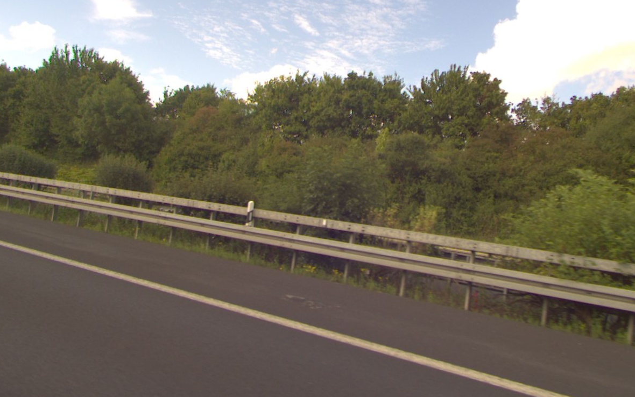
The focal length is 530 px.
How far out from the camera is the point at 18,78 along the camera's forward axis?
6752 cm

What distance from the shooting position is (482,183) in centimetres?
3219

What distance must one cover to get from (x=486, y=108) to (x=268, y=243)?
30.4 meters

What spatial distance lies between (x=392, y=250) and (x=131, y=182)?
9.00m

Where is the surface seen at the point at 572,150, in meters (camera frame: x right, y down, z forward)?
(15.81, -2.82, 32.15)

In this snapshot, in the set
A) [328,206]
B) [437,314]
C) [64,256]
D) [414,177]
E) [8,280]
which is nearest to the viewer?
[8,280]

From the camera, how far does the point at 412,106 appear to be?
136 ft

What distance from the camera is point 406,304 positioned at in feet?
28.3

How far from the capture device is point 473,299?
9969 mm

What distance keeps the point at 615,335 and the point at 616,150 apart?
1024 inches

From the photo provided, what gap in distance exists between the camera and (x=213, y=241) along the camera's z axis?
43.9ft

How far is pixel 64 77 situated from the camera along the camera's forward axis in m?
58.5

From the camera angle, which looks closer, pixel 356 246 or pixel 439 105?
pixel 356 246

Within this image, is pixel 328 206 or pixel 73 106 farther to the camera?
pixel 73 106

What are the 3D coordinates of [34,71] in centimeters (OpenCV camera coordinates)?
(-3435, -1476, 6634)

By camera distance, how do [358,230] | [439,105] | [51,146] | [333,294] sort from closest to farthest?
[333,294] < [358,230] < [439,105] < [51,146]

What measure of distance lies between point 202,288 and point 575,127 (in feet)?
117

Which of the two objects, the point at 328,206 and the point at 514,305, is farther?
the point at 328,206

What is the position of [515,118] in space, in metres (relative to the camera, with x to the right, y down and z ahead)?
(16.95, -6.58, 44.63)

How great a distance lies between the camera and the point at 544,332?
25.0 ft

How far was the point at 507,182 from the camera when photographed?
104ft

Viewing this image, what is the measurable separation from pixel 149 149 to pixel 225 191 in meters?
36.1

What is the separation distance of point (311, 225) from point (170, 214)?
214 inches
